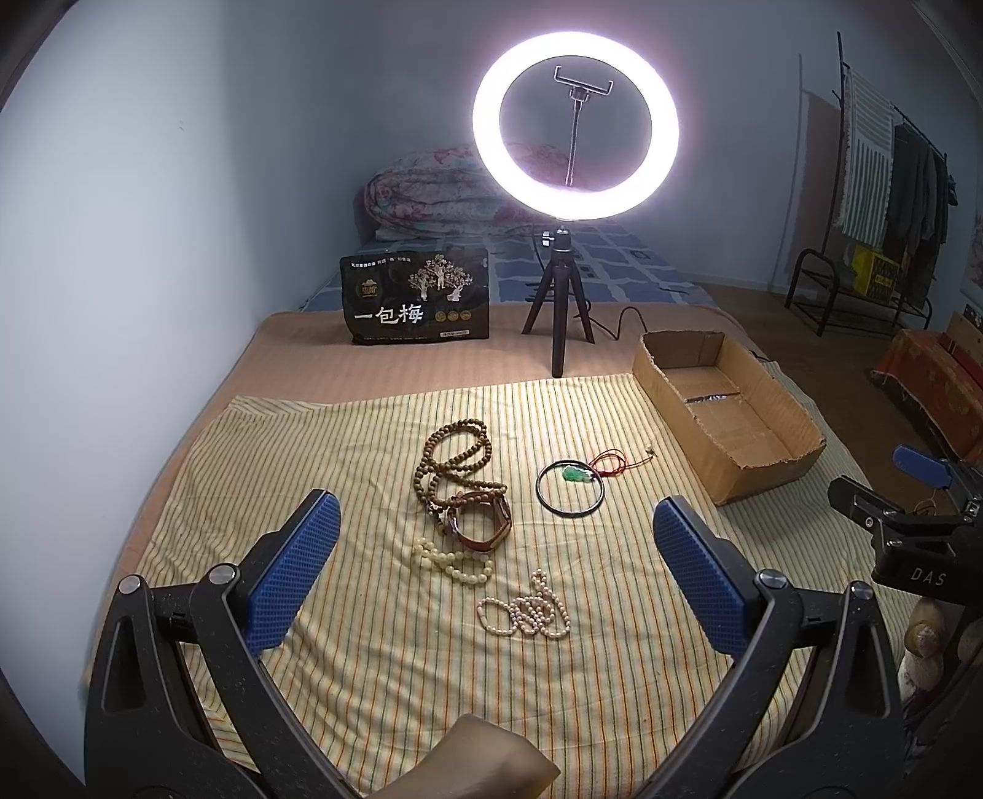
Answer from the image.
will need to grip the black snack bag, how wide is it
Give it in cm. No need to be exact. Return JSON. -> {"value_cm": 15}
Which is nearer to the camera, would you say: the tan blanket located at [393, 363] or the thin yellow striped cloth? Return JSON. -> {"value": "thin yellow striped cloth"}
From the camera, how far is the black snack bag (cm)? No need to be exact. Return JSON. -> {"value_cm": 58}
